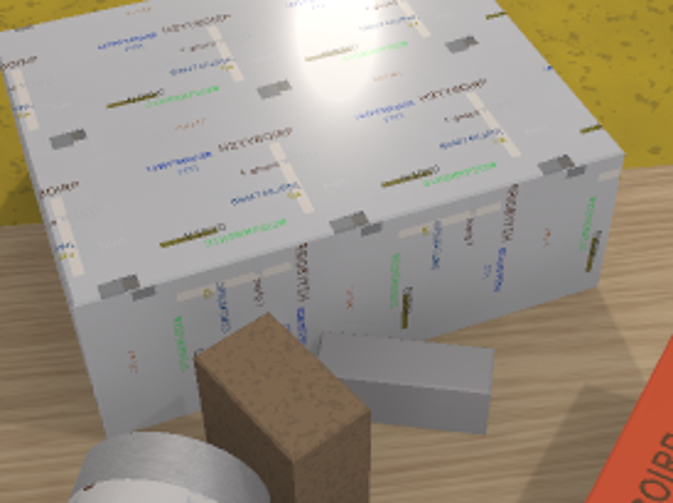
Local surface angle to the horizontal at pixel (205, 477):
29 degrees
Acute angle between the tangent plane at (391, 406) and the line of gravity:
0 degrees
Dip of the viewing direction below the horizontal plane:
46 degrees
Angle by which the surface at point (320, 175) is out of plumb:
90 degrees
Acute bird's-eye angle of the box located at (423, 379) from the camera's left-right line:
9 degrees
